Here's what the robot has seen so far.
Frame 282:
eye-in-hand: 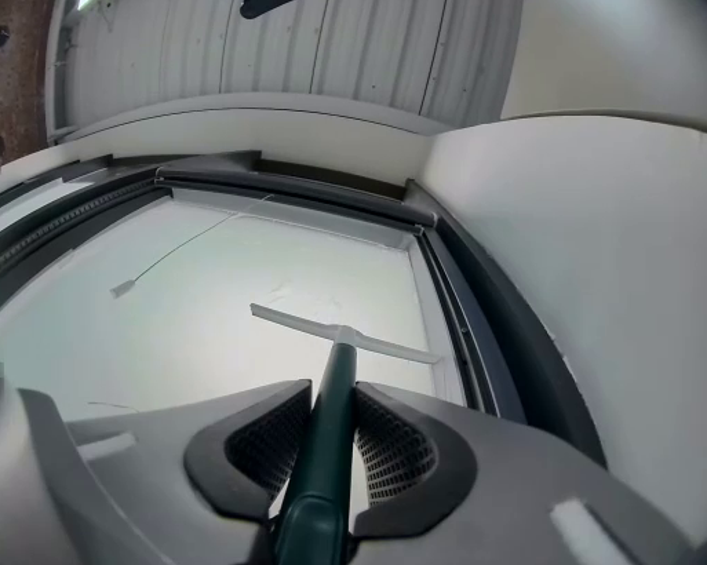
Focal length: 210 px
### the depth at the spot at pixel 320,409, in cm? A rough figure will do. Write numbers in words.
Ten centimetres.

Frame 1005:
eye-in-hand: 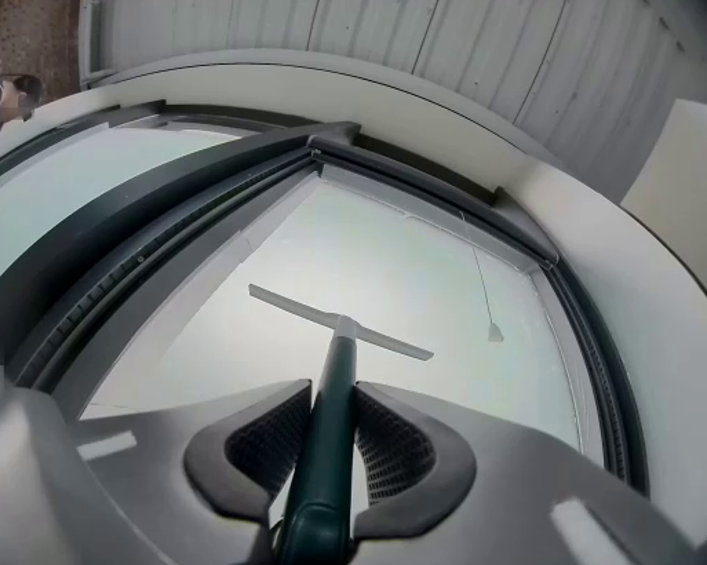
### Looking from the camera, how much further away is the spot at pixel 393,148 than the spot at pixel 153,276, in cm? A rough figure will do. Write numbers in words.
Eighty-five centimetres.

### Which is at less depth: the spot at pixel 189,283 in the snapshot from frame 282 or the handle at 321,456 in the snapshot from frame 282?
The handle at 321,456 in the snapshot from frame 282.

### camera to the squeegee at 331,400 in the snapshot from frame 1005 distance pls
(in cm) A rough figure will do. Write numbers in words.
Ten centimetres.

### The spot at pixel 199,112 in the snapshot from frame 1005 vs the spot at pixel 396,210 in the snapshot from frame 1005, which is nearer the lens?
The spot at pixel 396,210 in the snapshot from frame 1005.

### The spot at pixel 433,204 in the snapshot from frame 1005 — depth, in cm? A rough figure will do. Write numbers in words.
Forty-nine centimetres.

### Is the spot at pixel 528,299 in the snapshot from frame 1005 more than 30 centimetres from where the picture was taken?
Yes.

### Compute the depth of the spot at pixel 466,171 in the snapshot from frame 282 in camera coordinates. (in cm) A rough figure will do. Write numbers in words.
Forty-five centimetres.

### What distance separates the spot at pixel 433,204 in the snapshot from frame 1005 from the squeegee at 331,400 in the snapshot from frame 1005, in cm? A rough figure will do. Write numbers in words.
Fifty-one centimetres.

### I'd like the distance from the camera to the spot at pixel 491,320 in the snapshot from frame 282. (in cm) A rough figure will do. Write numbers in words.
Twenty-two centimetres.

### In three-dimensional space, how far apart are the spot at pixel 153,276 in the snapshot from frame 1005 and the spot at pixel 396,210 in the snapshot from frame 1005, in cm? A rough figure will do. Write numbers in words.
Fifty-three centimetres.

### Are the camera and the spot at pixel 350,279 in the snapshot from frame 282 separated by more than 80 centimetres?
No.

